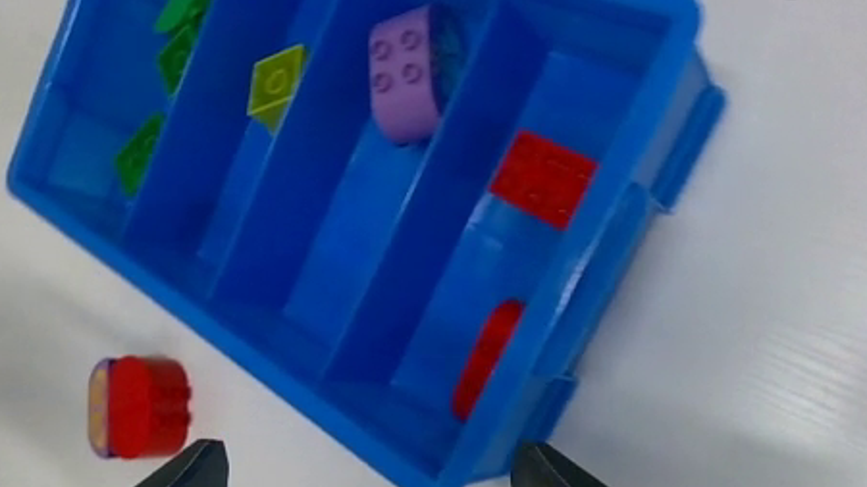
From the image, estimate how long the purple brick at pixel (x=399, y=41) really is. Give it in m. Answer in a sentence.
Based on the photo, the length of the purple brick at pixel (x=399, y=41) is estimated at 0.057 m.
Depth reading at the purple brick at pixel (x=399, y=41), in m? Answer in a sentence.
In camera coordinates, the purple brick at pixel (x=399, y=41) has a depth of 0.348 m.
